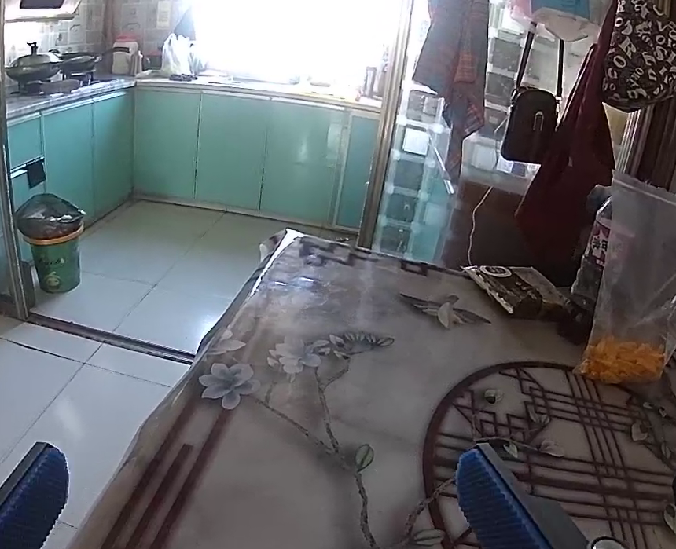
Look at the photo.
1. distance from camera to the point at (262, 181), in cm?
276.6 centimeters
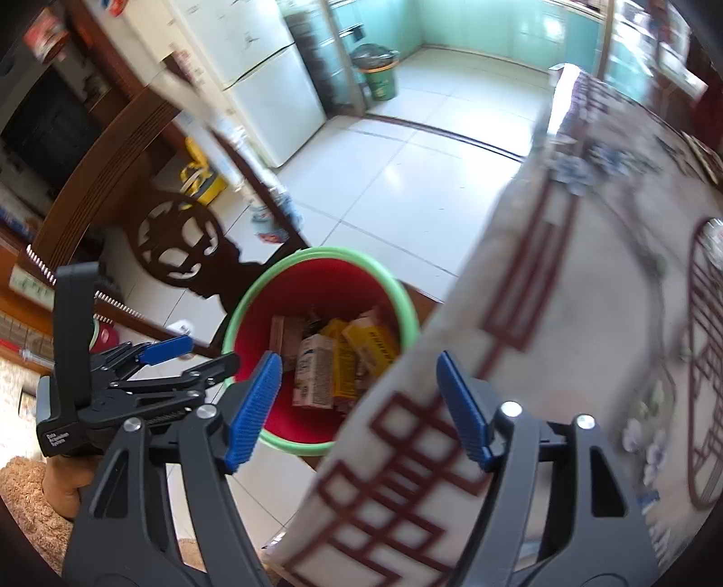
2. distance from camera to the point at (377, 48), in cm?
132.8 centimeters
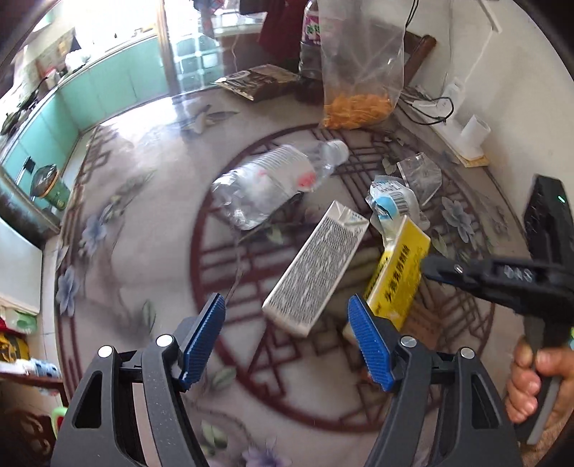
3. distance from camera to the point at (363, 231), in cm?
18.1 centimeters
